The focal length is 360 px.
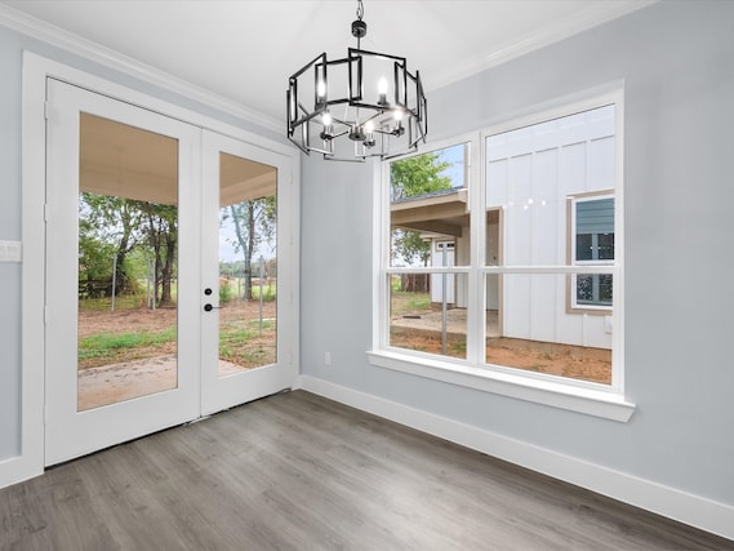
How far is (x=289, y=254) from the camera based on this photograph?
3783mm

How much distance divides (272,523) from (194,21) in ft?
9.57

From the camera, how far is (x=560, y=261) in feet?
7.73

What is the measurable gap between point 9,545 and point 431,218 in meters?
3.13

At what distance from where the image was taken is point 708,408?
174 cm

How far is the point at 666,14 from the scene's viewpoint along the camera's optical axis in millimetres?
1866

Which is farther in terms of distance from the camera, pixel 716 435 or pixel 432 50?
pixel 432 50

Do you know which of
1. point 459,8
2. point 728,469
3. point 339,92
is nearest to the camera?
point 728,469

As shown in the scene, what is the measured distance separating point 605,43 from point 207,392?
12.5ft

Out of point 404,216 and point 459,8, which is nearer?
point 459,8

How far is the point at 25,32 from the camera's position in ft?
7.30

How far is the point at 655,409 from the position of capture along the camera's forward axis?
188 cm

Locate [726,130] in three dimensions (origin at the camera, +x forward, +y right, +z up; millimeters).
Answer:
(1697, 1753, 703)

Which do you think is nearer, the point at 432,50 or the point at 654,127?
the point at 654,127

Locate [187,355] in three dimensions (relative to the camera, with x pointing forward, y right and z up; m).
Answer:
(2.99, -1.48, -0.66)

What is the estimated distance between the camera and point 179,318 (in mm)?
2950

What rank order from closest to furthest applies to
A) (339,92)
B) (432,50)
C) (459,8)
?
(459,8)
(432,50)
(339,92)

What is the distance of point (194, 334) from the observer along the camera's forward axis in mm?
3034

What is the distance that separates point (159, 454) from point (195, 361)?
2.43 feet

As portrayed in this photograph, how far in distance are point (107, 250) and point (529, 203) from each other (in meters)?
3.02

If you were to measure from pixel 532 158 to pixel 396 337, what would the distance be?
1.85 m

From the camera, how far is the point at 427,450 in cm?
255

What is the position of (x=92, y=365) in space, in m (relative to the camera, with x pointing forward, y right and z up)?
(2.53, -1.90, -0.63)
